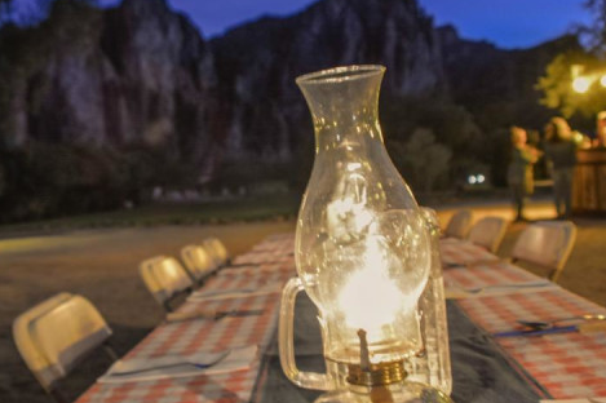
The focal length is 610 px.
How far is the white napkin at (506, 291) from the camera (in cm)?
205.8
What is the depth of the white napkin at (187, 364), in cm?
151.9
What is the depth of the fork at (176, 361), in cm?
152.5
